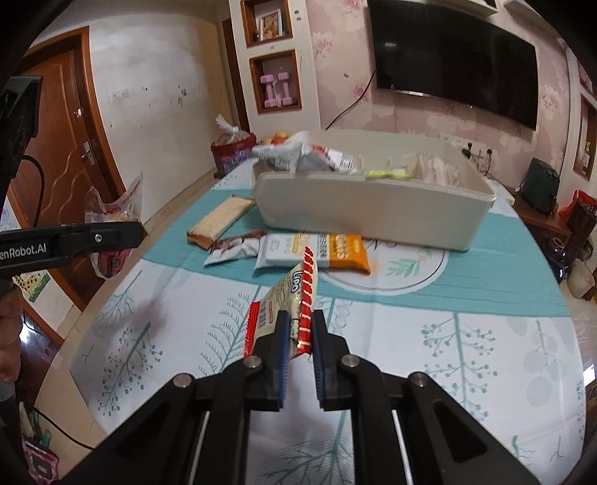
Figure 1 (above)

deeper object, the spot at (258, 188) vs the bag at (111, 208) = The spot at (258, 188).
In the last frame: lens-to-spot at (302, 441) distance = 12.5cm.
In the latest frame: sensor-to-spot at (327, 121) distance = 122.4cm.
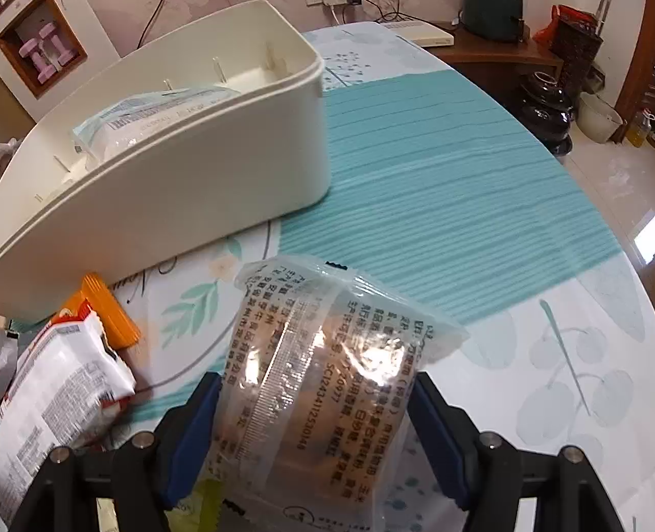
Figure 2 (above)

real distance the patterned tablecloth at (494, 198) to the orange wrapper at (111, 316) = 24.7cm.
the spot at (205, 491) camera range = 8.2cm.
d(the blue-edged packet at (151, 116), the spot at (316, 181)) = 13.1cm.
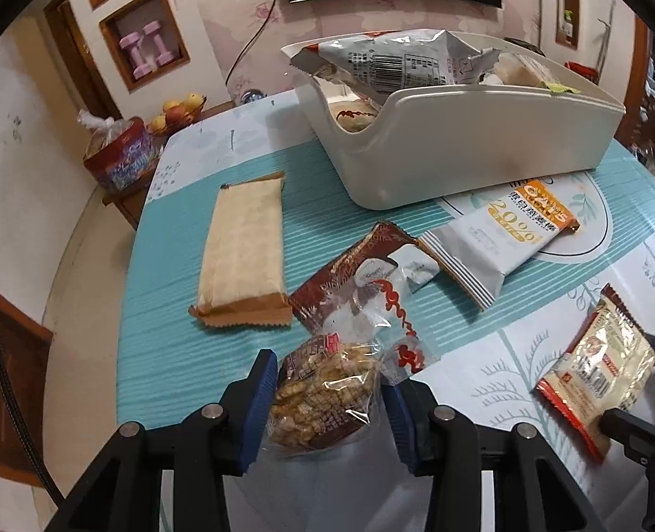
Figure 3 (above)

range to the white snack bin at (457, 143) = 14.0cm.
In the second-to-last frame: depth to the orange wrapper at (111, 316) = 15.8cm.
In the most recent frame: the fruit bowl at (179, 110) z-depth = 78.0cm.
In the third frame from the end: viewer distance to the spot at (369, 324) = 19.6cm.
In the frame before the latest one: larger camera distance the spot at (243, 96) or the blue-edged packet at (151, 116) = The blue-edged packet at (151, 116).
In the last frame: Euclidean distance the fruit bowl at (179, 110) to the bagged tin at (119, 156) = 27.9cm.
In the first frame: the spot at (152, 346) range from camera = 19.7cm.
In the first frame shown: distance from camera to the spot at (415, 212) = 22.7cm.
